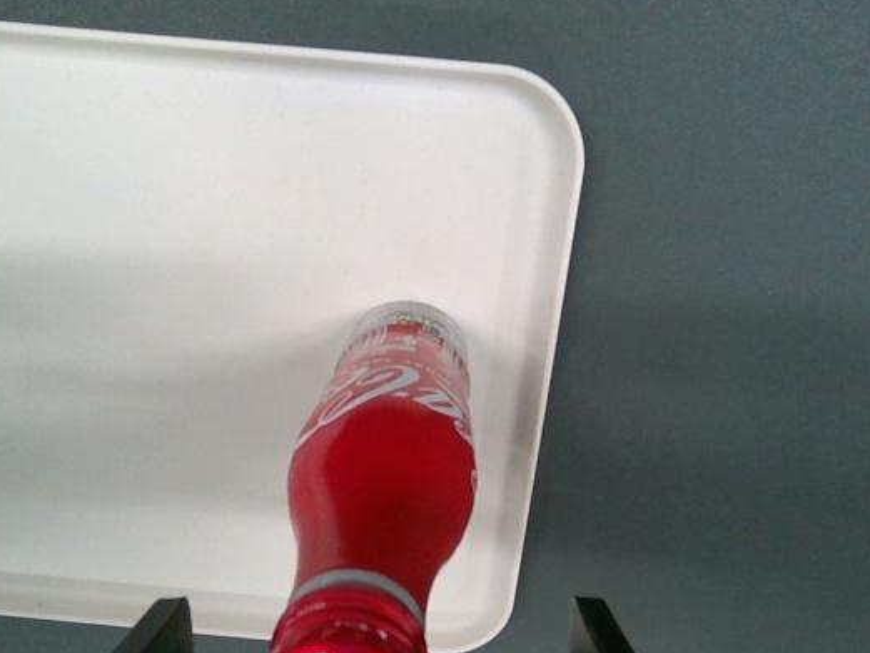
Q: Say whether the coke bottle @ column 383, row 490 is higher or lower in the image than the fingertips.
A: Higher
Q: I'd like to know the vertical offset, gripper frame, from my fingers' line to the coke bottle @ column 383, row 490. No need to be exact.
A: Up 3 centimetres
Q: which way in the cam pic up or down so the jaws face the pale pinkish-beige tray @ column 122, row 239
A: Up
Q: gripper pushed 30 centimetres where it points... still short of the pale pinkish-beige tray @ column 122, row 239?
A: No
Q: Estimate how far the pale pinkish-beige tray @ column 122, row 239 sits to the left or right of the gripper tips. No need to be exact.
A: Left 11 centimetres
